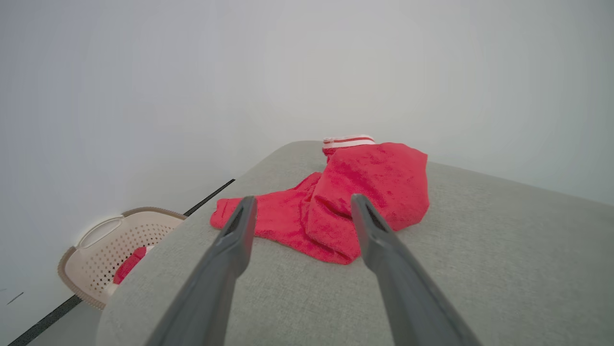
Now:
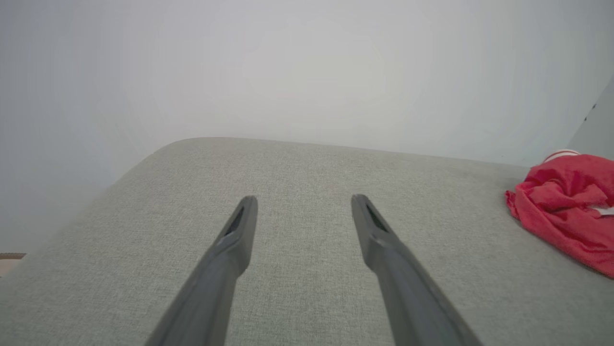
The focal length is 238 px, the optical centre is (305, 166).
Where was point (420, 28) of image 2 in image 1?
[562, 54]
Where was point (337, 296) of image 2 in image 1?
[468, 300]
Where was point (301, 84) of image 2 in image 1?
[418, 100]
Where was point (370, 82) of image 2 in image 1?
[493, 105]
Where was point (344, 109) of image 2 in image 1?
[459, 129]
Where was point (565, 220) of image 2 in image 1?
out of view
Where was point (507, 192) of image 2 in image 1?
out of view
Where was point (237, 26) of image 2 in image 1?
[368, 44]
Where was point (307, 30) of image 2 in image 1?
[435, 51]
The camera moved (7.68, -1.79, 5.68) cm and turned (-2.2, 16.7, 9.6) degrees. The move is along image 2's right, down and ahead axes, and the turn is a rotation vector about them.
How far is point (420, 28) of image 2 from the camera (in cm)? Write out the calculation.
Same point in image 1: (562, 54)
Lens distortion: too large to triangulate
Estimated depth ≈ 49.4 cm
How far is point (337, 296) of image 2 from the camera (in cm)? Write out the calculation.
Same point in image 1: (468, 300)
Lens distortion: too large to triangulate
Estimated depth ≈ 21.0 cm
